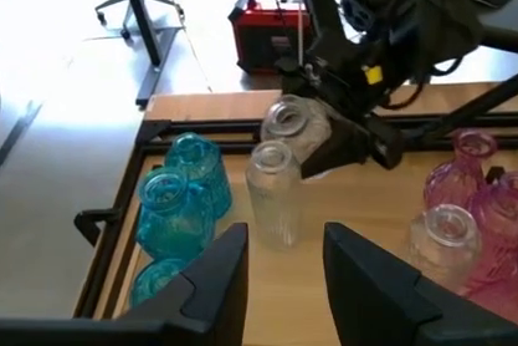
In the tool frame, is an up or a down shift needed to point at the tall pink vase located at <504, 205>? down
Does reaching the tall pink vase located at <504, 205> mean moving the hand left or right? right
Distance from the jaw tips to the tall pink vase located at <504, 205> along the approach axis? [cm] 20.1
